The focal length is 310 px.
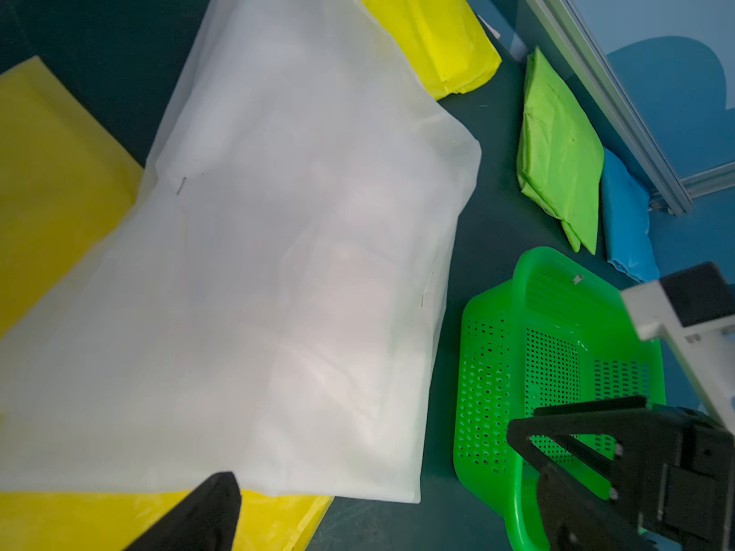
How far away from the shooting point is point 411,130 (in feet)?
0.887

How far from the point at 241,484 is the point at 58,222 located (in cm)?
16.5

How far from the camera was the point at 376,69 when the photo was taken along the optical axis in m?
0.261

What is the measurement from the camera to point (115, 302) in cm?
15.8

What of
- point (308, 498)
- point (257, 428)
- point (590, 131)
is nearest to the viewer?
point (257, 428)

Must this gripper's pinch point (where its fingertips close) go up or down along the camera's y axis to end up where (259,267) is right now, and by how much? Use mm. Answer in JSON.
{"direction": "up", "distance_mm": 58}

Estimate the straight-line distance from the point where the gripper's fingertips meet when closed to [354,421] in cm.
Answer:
12.7

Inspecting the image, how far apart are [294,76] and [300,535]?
0.302m

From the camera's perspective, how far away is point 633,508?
0.129 m

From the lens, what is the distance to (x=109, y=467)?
0.469ft

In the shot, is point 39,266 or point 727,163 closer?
point 39,266

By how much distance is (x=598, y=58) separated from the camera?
1.490 ft

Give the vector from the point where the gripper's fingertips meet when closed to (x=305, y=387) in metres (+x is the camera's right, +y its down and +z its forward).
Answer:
(-0.046, 0.013, 0.103)

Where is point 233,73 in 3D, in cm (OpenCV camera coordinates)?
(-8.3, -11.8, 20.4)

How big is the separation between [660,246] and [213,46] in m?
0.889

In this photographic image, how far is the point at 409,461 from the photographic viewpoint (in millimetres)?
237

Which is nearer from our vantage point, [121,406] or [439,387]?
[121,406]

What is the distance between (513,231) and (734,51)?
1.383ft

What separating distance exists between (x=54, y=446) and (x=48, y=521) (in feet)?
0.206

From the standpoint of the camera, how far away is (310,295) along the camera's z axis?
207 millimetres

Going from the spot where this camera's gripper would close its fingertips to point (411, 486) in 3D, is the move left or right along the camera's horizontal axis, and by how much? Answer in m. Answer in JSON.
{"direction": "right", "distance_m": 0.028}

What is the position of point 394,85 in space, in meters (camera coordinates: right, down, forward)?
(0.025, -0.153, 0.268)

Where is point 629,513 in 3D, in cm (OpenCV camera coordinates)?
(12.2, 10.4, 13.0)

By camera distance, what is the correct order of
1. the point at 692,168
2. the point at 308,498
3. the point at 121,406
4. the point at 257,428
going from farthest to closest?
the point at 692,168
the point at 308,498
the point at 257,428
the point at 121,406

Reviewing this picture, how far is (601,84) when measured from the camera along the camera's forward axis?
1.574ft

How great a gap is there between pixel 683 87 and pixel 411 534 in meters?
0.735
